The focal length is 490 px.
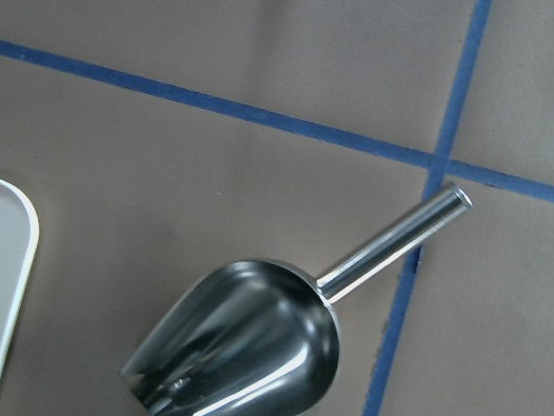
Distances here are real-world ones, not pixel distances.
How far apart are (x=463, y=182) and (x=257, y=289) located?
14.9cm

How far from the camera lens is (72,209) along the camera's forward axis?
0.332m

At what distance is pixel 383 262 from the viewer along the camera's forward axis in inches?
10.57

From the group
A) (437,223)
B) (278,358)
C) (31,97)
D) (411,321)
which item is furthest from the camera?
(31,97)

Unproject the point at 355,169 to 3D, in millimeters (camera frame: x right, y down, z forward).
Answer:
(51, -25, 319)

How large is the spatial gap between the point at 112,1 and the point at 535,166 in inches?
11.83

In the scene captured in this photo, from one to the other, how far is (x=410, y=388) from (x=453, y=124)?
0.173 m

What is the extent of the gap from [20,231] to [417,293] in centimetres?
26.7

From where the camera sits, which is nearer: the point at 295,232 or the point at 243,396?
the point at 243,396

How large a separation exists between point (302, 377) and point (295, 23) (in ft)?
0.742

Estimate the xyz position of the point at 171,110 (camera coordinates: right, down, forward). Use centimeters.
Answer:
(-7.1, -6.6, 32.9)

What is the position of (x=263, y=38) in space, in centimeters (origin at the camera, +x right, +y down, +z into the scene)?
(-0.9, -11.2, 32.6)

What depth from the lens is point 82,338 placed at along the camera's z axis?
32.9 cm

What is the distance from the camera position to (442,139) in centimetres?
31.5

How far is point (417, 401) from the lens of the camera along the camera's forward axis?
12.27 inches

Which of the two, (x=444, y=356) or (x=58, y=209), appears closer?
(x=444, y=356)

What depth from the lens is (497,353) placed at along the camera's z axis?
1.013 ft

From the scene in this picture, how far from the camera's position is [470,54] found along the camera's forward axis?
12.41 inches

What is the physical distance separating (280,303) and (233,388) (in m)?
0.061

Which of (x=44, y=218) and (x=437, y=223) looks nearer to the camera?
(x=437, y=223)

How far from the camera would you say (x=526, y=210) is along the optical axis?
310 mm

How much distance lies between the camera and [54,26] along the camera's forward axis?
13.26 inches

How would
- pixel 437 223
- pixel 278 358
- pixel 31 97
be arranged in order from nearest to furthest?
1. pixel 437 223
2. pixel 278 358
3. pixel 31 97
